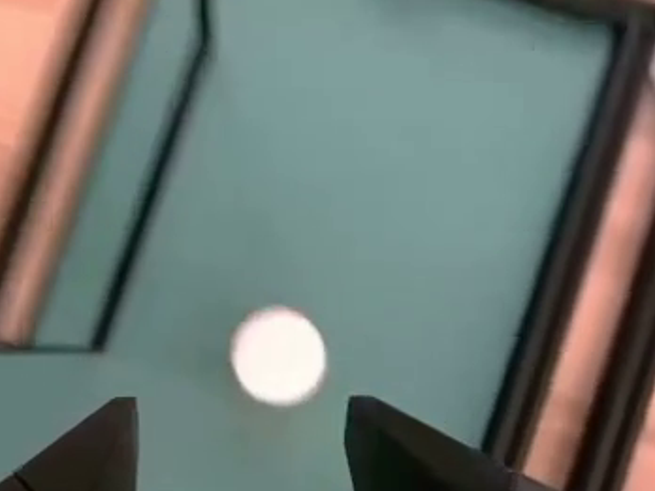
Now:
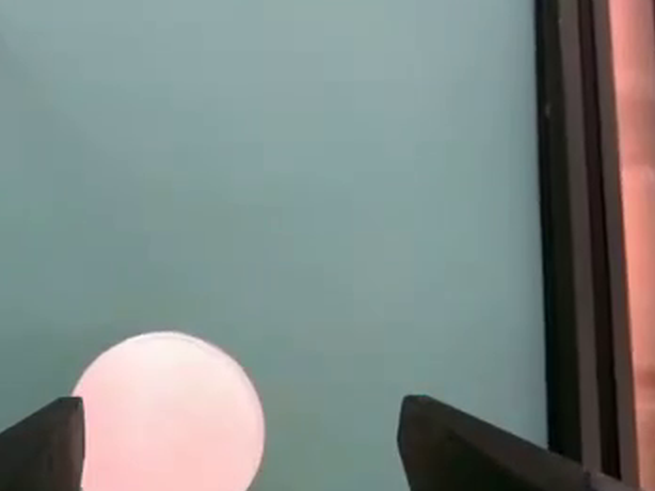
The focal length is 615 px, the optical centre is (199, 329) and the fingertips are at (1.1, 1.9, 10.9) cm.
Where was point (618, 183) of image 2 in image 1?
[585, 284]
